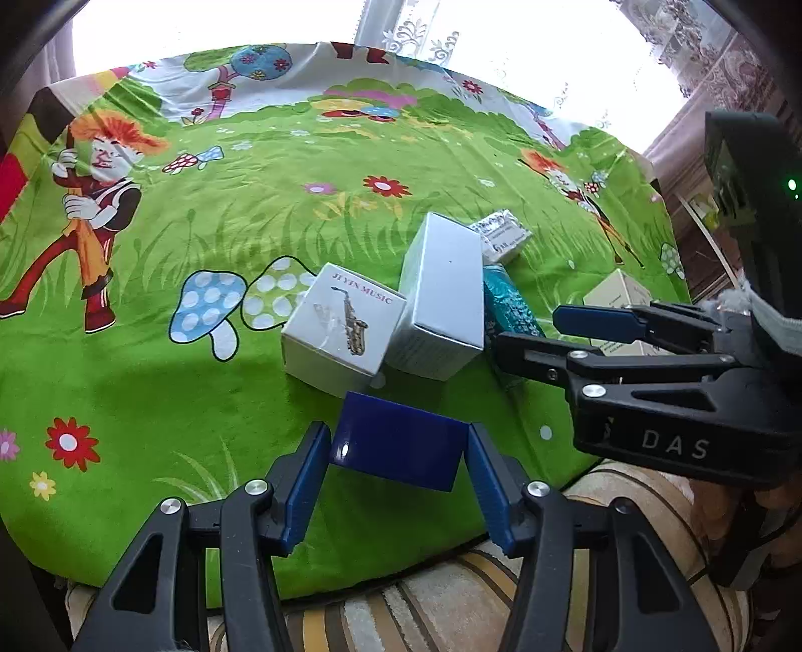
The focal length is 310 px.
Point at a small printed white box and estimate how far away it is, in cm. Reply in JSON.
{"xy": [335, 338], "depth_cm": 11.6}
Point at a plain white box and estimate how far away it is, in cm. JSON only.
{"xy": [619, 291], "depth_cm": 19.7}
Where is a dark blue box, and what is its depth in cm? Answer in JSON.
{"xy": [388, 440], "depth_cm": 10.9}
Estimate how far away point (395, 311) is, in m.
0.129
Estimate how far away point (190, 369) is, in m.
0.132
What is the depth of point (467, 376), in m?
0.175
